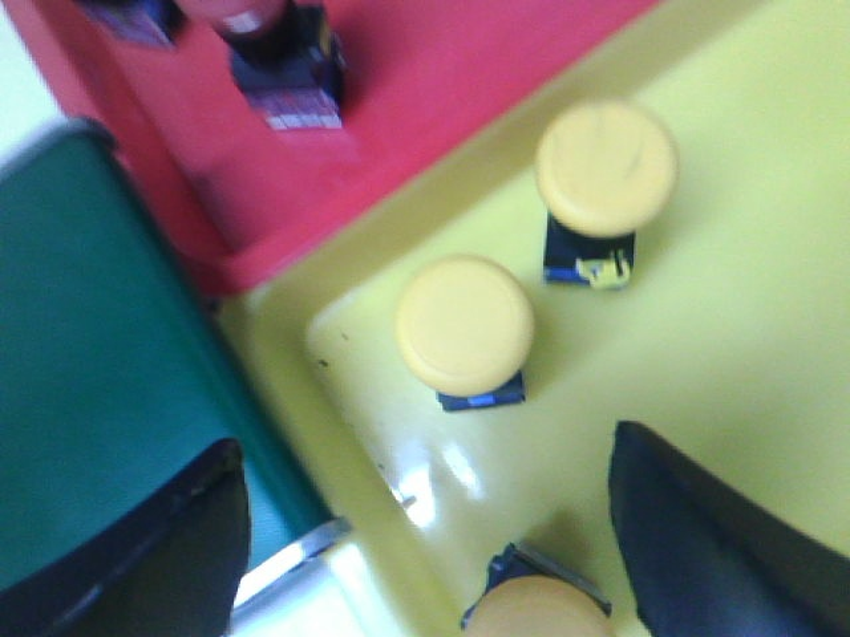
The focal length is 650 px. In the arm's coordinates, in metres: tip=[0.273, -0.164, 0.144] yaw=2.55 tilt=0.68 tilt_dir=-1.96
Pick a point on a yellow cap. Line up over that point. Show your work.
Yellow cap: pixel (606, 158)
Where the gripper would land: (493, 494)
Offset right in the image ~ 0.042 m
Offset up in the image ~ 0.087 m
Image right, in the arm's axes = (cos(yaw), sin(yaw)) = (cos(2.55), sin(2.55)) = (-0.830, 0.558)
Image up, in the arm's axes = (-sin(yaw), cos(yaw)) = (-0.558, -0.830)
Move = offset right * image right + offset up * image up = 0.042 * (-0.830, 0.558) + 0.087 * (-0.558, -0.830) = (-0.083, -0.049) m
Goal = tip + move = (0.273, -0.164) + (-0.083, -0.049) = (0.190, -0.213) m
Length of the move = sqrt((-0.083)**2 + (-0.049)**2) = 0.096 m
Lined up to begin with (within 0.02 m)? 0.096 >= 0.02, so no
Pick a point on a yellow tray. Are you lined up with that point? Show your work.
Yellow tray: pixel (721, 348)
Where the gripper would land: (493, 494)
Offset right in the image ~ 0.084 m
Offset up in the image ~ 0.049 m
Image right, in the arm's axes = (cos(yaw), sin(yaw)) = (cos(2.55), sin(2.55)) = (-0.830, 0.558)
Image up, in the arm's axes = (-sin(yaw), cos(yaw)) = (-0.558, -0.830)
Move = offset right * image right + offset up * image up = 0.084 * (-0.830, 0.558) + 0.049 * (-0.558, -0.830) = (-0.097, 0.006) m
Goal = tip + move = (0.273, -0.164) + (-0.097, 0.006) = (0.176, -0.158) m
Length of the move = sqrt((-0.097)**2 + 0.006**2) = 0.097 m
Lined up (within 0.02 m)? 0.097 >= 0.02, so no
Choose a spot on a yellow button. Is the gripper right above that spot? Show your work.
Yellow button: pixel (535, 604)
Where the gripper would land: (493, 494)
Offset right in the image ~ 0.014 m
Offset up in the image ~ -0.026 m
Image right, in the arm's axes = (cos(yaw), sin(yaw)) = (cos(2.55), sin(2.55)) = (-0.830, 0.558)
Image up, in the arm's axes = (-sin(yaw), cos(yaw)) = (-0.558, -0.830)
Move = offset right * image right + offset up * image up = 0.014 * (-0.830, 0.558) + (-0.026) * (-0.558, -0.830) = (0.003, 0.029) m
Goal = tip + move = (0.273, -0.164) + (0.003, 0.029) = (0.276, -0.135) m
Length of the move = sqrt(0.003**2 + 0.029**2) = 0.029 m
Lined up (within 0.02 m)? 0.029 >= 0.02, so no
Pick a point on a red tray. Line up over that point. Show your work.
Red tray: pixel (243, 195)
Where the gripper would land: (493, 494)
Offset right in the image ~ -0.099 m
Offset up in the image ~ 0.125 m
Image right, in the arm's axes = (cos(yaw), sin(yaw)) = (cos(2.55), sin(2.55)) = (-0.830, 0.558)
Image up, in the arm's axes = (-sin(yaw), cos(yaw)) = (-0.558, -0.830)
Move = offset right * image right + offset up * image up = -0.099 * (-0.830, 0.558) + 0.125 * (-0.558, -0.830) = (0.012, -0.159) m
Goal = tip + move = (0.273, -0.164) + (0.012, -0.159) = (0.285, -0.323) m
Length of the move = sqrt(0.012**2 + (-0.159)**2) = 0.159 m
Lined up to begin with (within 0.02 m)? 0.159 >= 0.02, so no
